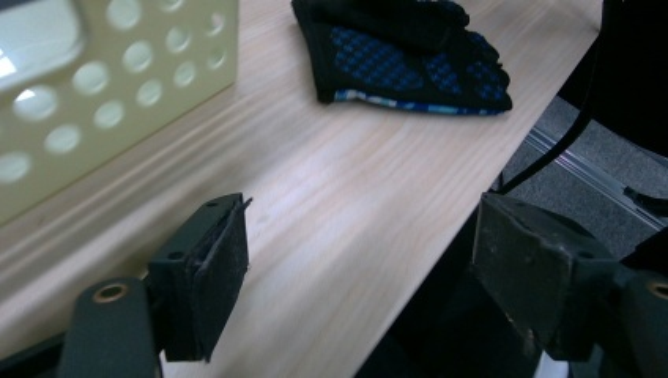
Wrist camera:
Query: How far is point column 654, row 151 from where the picture was taken?
Result: Close to 1151 mm.
Query: Point column 427, row 213 or point column 186, row 295: which one is farther away from the camera?
Result: Probably point column 427, row 213.
Query: Say the depth of point column 246, row 344.
Result: Point column 246, row 344 sits about 104 mm away.
Query: In three-dimensional space, how far apart are point column 654, row 151 and point column 246, row 344?
Result: Somewhere around 1538 mm.
